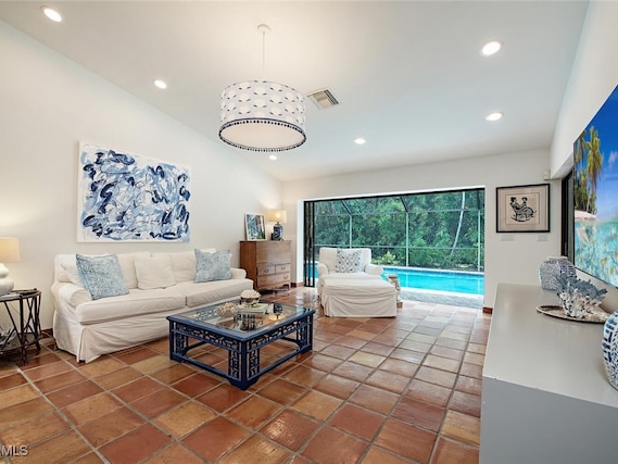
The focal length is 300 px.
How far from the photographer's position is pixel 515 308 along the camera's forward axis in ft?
6.39

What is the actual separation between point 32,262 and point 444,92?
4874mm

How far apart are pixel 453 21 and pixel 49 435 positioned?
3.96m

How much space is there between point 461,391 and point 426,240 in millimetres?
6044

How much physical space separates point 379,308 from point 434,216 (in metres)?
4.51

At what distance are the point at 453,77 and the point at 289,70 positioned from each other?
165 cm

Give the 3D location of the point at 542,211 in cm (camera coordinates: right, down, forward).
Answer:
(323, -29, 424)

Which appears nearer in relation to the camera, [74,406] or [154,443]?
[154,443]

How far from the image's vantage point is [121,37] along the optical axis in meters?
2.99

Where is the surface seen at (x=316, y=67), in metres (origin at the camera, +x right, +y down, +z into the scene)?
(0.07, -1.68, 3.07)

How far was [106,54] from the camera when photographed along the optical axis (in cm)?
327

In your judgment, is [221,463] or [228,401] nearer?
[221,463]

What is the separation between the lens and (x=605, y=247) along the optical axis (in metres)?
1.60

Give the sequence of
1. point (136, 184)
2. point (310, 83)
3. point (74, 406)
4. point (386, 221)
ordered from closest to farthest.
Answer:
point (74, 406), point (310, 83), point (136, 184), point (386, 221)

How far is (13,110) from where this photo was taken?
3.05m

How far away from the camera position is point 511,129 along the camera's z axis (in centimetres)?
387

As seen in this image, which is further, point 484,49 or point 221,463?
point 484,49

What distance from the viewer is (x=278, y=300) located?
5.24 meters

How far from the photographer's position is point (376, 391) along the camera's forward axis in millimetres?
2295

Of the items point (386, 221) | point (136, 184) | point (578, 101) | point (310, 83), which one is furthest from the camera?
point (386, 221)

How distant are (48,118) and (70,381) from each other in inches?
112

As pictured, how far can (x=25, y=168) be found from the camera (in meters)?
3.16

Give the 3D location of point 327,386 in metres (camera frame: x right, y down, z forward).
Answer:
(0.14, 1.21, 2.36)
